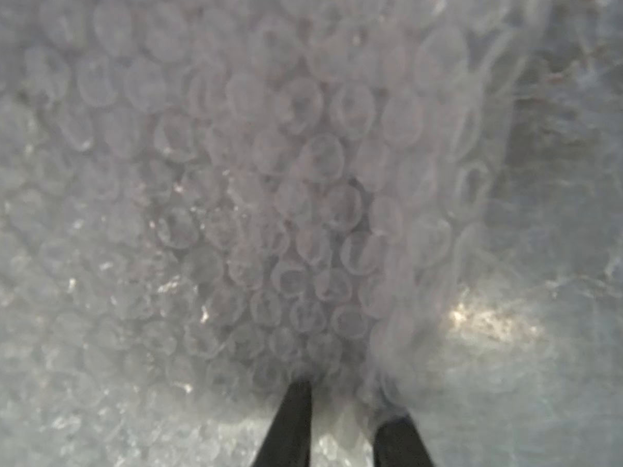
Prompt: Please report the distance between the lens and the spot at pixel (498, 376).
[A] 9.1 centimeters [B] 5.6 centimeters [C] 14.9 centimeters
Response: [A]

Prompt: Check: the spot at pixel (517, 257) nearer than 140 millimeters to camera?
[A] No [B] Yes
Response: [B]

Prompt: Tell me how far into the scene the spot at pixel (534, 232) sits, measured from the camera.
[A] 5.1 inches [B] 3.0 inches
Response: [B]

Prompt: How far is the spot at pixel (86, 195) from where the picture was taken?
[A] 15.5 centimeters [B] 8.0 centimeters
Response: [B]

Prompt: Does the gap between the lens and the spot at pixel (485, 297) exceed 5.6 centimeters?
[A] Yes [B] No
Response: [A]

